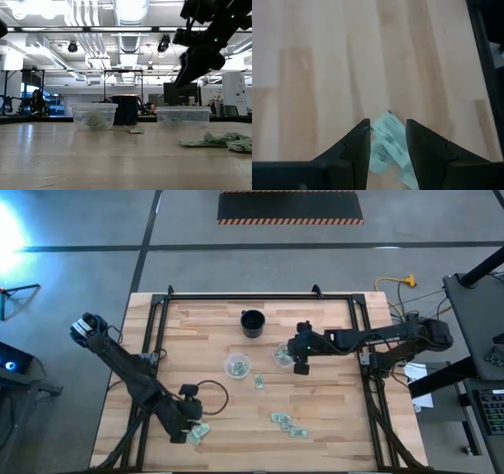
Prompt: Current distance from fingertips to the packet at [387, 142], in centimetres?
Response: 9.9 cm

